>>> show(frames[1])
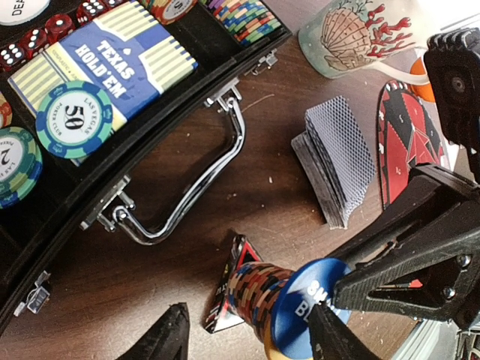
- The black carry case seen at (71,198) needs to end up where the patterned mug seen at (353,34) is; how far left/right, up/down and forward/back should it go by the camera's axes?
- 17.1 cm to the right, 14.9 cm up and 10.9 cm forward
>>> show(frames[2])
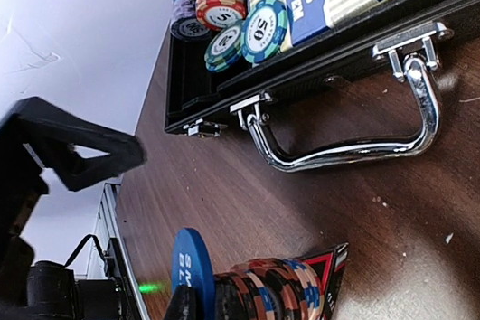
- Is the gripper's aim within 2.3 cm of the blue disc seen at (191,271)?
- yep
